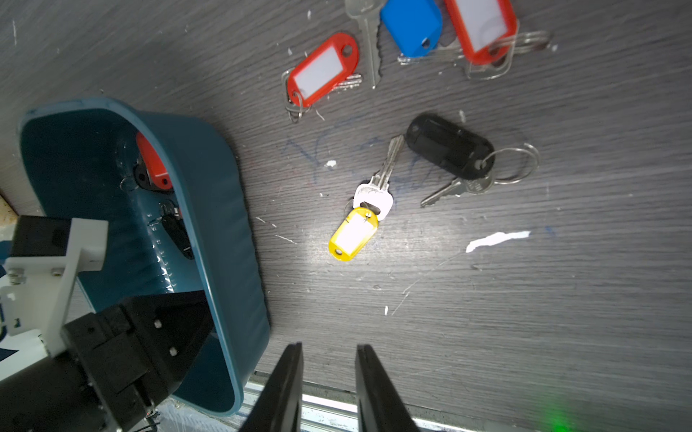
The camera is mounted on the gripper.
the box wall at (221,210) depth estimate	16.7 cm
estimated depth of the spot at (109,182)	22.2 cm
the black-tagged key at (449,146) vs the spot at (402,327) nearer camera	The black-tagged key at (449,146)
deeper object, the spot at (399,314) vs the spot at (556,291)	The spot at (399,314)
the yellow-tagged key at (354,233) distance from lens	17.5 cm
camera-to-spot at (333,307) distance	21.6 cm
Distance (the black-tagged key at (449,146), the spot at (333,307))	15.3 cm
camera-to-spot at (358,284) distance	19.7 cm
